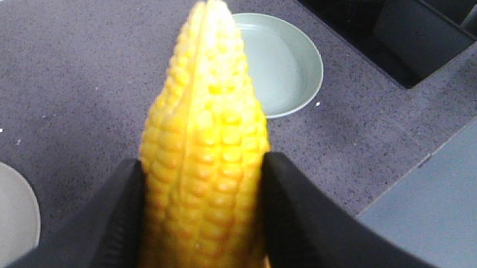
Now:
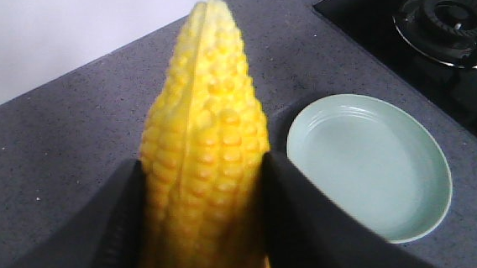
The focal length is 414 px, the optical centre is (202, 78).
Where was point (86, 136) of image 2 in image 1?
[22, 42]
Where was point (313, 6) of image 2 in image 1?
out of view
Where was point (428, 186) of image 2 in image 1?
[305, 82]
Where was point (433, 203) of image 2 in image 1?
[305, 93]
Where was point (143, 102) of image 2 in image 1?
[75, 18]
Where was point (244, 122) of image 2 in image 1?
moved
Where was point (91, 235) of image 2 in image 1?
on the gripper
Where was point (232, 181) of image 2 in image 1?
moved
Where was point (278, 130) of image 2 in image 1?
hidden
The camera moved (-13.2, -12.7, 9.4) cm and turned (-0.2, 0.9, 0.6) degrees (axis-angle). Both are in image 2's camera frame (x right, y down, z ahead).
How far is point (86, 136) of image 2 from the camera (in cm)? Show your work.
In image 1: (22, 42)
Lens distortion: small
Corrected for the turn = (22, 42) rotated by (0.2, -0.9, -0.6) degrees = (14, 42)
Shift in y = 42 − 136 = -94 px
Pixels from centre = 42 − 78 = -36 px
Depth = (focal length × move down − pixels from centre × move ahead) ÷ shift = (414 × (-12.7) − (-36) × 9.4) ÷ (-94) = (-5257.8 − (-338.4)) ÷ (-94) = -4919.4 ÷ (-94) = 52.3 cm
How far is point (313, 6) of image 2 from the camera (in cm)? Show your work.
In image 1: out of view, so can't triangulate
Estimated depth ≈ 69.9 cm
